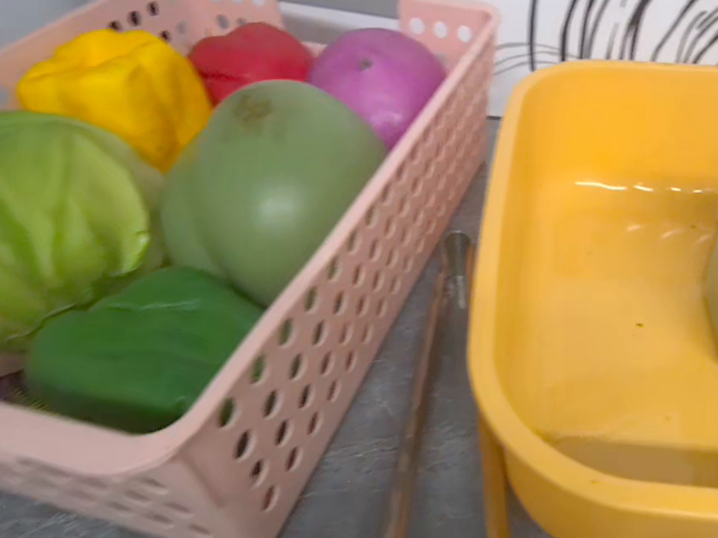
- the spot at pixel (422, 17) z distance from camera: 35.4cm
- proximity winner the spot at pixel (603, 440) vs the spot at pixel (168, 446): The spot at pixel (168, 446)
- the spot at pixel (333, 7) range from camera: 38.1cm
